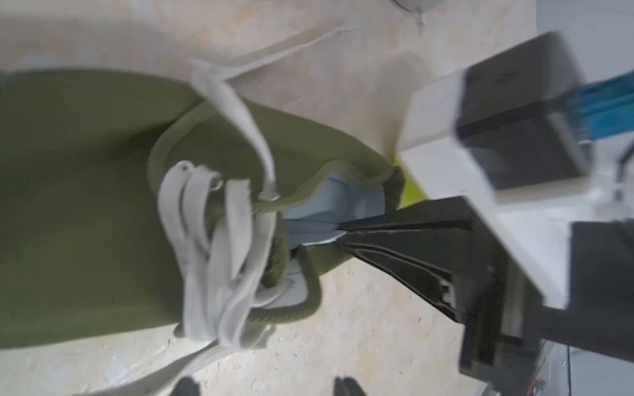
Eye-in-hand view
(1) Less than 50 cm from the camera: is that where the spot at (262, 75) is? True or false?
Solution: true
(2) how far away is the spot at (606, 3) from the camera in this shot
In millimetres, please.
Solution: approx. 553 mm
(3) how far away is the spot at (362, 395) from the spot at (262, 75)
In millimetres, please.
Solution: approx. 184 mm
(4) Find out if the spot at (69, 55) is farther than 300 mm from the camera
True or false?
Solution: false
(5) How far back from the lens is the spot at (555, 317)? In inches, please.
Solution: approx. 6.1 in
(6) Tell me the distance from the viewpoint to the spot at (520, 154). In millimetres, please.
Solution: approx. 110 mm
